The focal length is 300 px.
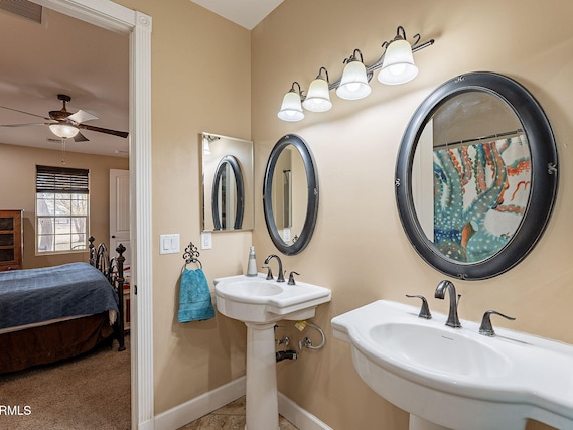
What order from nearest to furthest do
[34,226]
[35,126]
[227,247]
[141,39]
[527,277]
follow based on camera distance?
1. [527,277]
2. [141,39]
3. [227,247]
4. [35,126]
5. [34,226]

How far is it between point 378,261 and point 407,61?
86 centimetres

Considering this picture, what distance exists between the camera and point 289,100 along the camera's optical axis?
5.57 ft

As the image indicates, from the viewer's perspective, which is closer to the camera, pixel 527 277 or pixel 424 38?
pixel 527 277

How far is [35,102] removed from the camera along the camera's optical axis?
3.21 m

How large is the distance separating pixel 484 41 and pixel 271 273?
61.4 inches

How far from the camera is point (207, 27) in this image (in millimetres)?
2018

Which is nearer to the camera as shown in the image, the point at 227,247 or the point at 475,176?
the point at 475,176

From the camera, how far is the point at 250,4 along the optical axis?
1.98m

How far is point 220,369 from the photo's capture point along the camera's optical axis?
6.77 ft

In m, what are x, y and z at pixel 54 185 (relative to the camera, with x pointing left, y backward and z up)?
(4.09, -5.23, 0.51)

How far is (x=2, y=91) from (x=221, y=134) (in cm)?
255

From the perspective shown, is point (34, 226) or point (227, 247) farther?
point (34, 226)

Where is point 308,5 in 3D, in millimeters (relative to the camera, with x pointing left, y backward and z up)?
(-131, -1803, 1252)

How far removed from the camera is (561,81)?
961 mm

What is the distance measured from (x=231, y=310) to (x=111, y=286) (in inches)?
83.8

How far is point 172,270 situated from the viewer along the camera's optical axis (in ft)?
6.06

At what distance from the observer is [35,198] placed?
5.03 meters

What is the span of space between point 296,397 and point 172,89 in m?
2.06

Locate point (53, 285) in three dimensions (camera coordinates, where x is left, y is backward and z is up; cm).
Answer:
(223, -284, -68)

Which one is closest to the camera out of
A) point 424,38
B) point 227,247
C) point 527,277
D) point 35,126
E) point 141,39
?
point 527,277

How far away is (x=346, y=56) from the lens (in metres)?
1.60

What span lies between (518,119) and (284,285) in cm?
135
